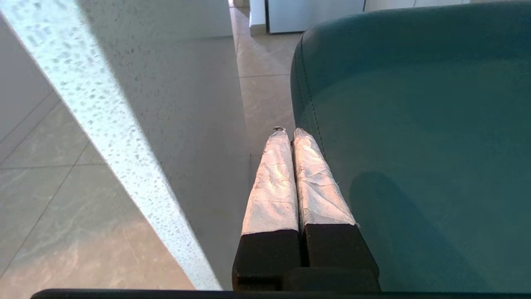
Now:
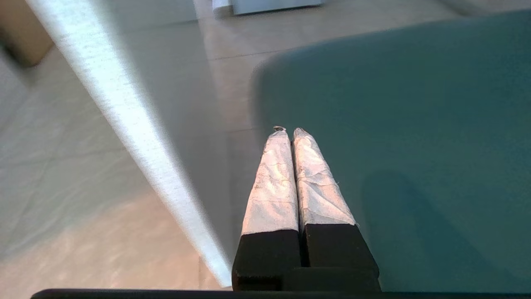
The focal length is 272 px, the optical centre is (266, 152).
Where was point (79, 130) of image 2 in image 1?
hidden
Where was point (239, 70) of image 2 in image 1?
[269, 90]
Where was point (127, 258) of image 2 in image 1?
[132, 283]
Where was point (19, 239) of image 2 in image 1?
[30, 247]
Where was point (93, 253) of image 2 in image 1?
[98, 272]
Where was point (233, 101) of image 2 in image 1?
[259, 121]
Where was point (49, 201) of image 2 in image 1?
[65, 209]
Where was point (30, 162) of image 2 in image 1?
[54, 166]
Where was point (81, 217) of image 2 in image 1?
[93, 230]
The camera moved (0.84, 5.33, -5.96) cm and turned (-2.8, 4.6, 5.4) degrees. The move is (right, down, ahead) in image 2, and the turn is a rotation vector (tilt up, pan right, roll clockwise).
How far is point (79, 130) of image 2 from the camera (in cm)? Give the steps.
In image 1: hidden, so can't triangulate
Depth ≈ 122.3 cm
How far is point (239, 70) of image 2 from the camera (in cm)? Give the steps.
In image 1: (269, 90)
Lens distortion: small
Corrected for the turn = (269, 90) rotated by (2.8, -4.6, -5.4) degrees = (240, 77)
Disparity in y = 77 - 70 = 7 px, too small to triangulate
Depth ≈ 149.8 cm
